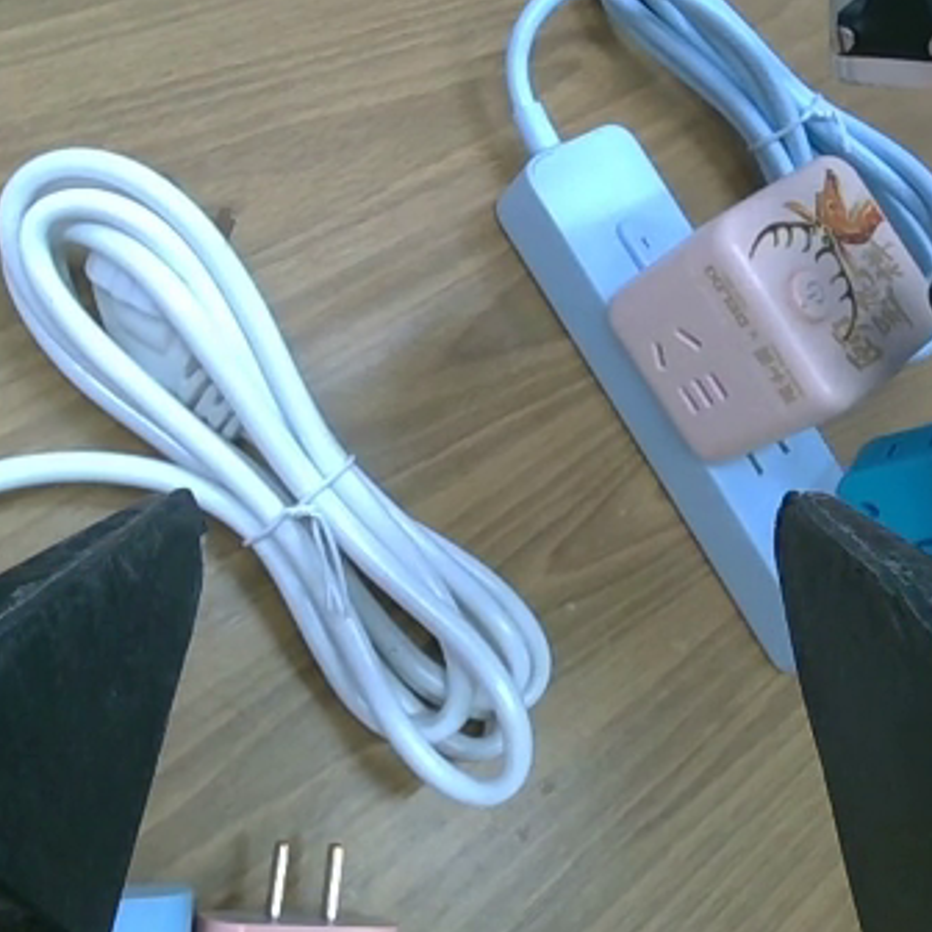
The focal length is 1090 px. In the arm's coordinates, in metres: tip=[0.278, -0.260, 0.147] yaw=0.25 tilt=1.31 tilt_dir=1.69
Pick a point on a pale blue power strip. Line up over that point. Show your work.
Pale blue power strip: pixel (589, 212)
Where the gripper would land: (259, 654)
Gap right in the image ≈ 0.076 m
Gap up in the image ≈ 0.126 m
Image right, in the arm's axes = (cos(yaw), sin(yaw)) = (cos(0.25), sin(0.25)) = (0.969, 0.247)
Image up, in the arm's axes = (-sin(yaw), cos(yaw)) = (-0.247, 0.969)
Move = gap right × image right + gap up × image up = 0.076 × (0.969, 0.247) + 0.126 × (-0.247, 0.969) = (0.043, 0.141) m
New position = tip + move = (0.278, -0.260) + (0.043, 0.141) = (0.321, -0.119) m
Length of the move = √(0.043² + 0.141²) = 0.147 m
Lined up already (within 0.02 m)? 0.147 ≥ 0.02, so no
